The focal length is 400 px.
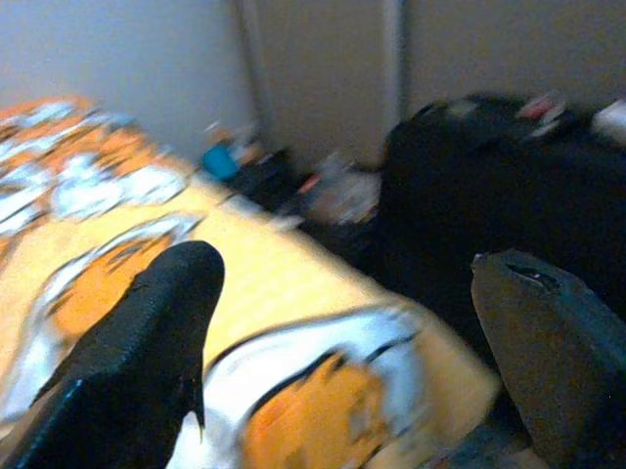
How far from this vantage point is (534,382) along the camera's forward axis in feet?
0.246

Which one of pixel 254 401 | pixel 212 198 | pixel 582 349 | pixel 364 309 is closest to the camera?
pixel 582 349

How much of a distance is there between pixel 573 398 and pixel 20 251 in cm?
52.9

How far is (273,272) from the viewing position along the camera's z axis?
0.362 m

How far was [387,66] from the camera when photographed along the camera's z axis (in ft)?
3.268

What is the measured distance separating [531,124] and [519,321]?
0.632m

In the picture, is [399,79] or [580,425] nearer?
[580,425]

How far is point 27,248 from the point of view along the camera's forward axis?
1.460 feet

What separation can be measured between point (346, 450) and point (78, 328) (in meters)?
0.230

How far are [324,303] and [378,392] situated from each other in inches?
3.22

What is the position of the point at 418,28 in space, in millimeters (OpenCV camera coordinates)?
(238, -486, 919)

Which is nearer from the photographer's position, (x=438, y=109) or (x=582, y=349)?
(x=582, y=349)

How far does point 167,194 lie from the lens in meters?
0.507

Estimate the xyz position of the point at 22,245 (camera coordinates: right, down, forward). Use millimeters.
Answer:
(-332, 8, 454)

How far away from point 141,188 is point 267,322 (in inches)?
12.77

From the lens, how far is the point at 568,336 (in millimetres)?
65

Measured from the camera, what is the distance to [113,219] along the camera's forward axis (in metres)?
0.468

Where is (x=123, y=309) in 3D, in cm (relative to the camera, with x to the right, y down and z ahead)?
(-3.2, 1.2, 6.8)

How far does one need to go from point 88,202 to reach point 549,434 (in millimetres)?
569

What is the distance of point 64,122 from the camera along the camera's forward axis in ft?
2.911

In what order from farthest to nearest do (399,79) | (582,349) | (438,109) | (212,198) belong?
(399,79), (438,109), (212,198), (582,349)

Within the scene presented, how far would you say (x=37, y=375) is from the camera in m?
0.290

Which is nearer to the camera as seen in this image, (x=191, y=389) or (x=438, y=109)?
(x=191, y=389)
